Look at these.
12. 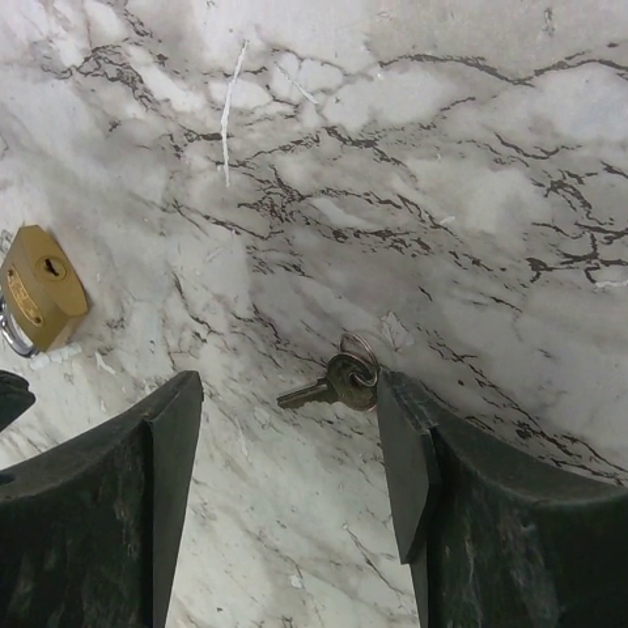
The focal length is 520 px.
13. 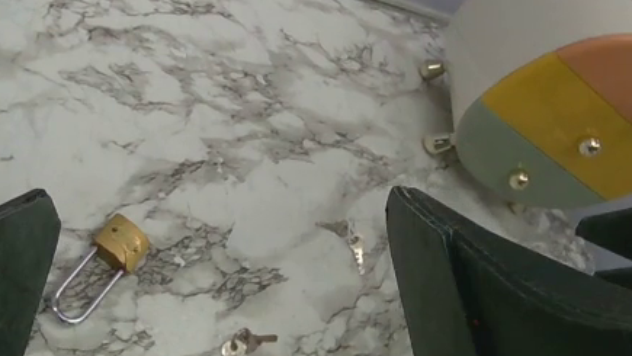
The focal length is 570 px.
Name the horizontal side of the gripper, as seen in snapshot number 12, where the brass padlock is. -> left
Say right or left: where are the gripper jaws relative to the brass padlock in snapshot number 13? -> right
